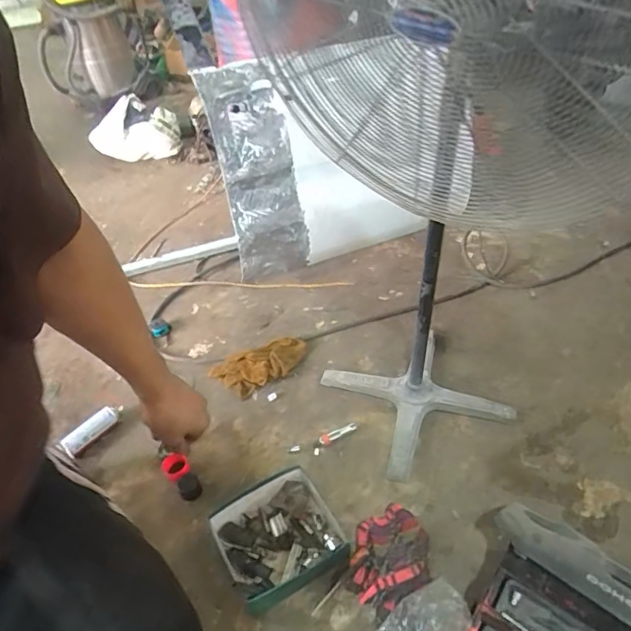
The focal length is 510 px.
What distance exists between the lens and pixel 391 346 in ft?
5.68

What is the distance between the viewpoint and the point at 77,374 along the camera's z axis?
180.6cm

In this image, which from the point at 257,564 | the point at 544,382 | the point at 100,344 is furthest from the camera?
the point at 544,382

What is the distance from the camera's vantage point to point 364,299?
6.449 ft

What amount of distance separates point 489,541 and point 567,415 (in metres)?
0.47

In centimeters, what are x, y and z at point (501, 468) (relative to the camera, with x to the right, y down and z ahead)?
(50.1, 41.3, 137.0)

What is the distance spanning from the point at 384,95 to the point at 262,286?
1120mm

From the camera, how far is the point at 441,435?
4.749ft

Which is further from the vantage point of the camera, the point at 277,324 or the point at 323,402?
the point at 277,324

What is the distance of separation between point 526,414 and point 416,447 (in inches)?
13.92

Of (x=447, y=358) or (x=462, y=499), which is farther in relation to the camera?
(x=447, y=358)

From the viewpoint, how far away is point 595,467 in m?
1.37

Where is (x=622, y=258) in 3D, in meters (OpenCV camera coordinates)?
(1.131, -0.210, 1.879)

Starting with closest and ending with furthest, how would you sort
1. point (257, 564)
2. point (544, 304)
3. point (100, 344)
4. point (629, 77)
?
point (100, 344), point (257, 564), point (544, 304), point (629, 77)

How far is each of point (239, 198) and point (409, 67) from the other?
3.671 feet

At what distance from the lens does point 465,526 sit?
126.2 cm

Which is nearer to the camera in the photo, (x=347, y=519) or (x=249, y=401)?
(x=347, y=519)

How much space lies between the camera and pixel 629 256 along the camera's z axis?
6.062 ft

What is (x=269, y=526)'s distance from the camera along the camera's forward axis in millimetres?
1299

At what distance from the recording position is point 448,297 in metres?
1.86

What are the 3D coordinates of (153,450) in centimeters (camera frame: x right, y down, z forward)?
(-49.0, 40.9, 152.9)

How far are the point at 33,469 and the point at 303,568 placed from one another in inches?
36.62

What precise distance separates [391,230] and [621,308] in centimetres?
85.8
